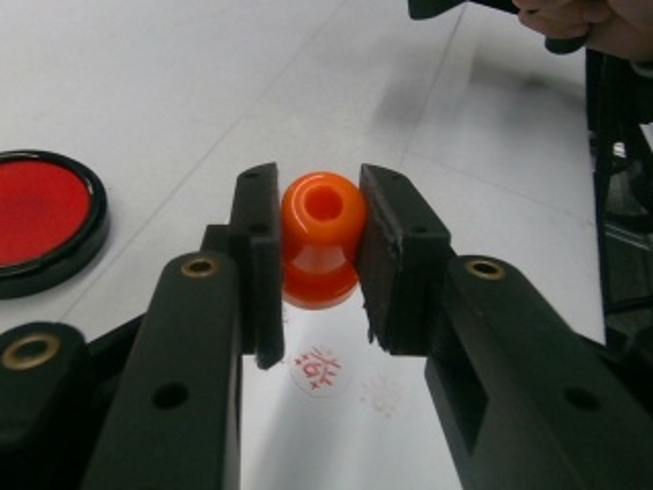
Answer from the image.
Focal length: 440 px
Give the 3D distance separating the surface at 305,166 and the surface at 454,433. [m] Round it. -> About 0.18 metres, straight-line.
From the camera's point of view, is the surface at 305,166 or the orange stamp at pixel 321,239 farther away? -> My answer is the surface at 305,166.
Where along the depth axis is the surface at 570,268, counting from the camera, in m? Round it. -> It's 0.22 metres away.
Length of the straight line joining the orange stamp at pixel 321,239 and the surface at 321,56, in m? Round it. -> Just about 0.25 metres.
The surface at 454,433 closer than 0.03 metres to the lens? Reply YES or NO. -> NO
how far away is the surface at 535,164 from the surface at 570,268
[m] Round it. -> My estimate is 0.08 metres.
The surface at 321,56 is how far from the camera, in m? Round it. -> It's about 0.31 metres away.
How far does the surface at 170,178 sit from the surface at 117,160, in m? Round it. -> That's roughly 0.03 metres.
